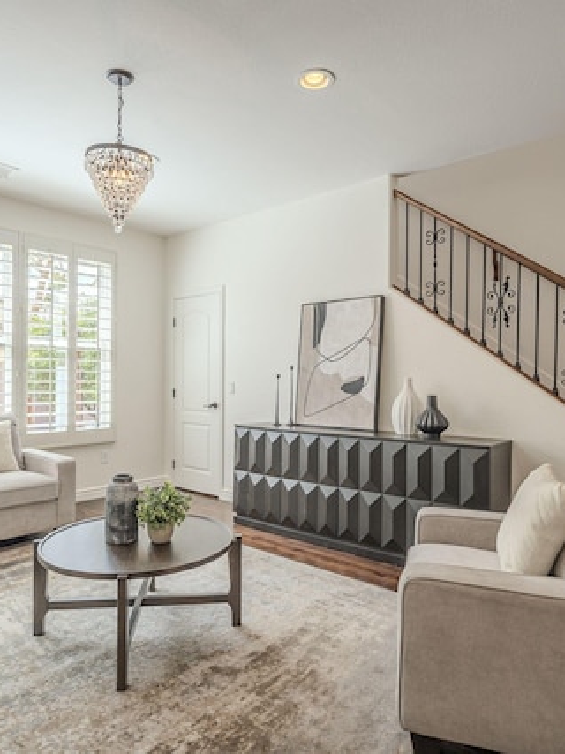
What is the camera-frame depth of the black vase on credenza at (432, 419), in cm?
359.2
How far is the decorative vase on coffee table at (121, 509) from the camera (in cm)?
248.2
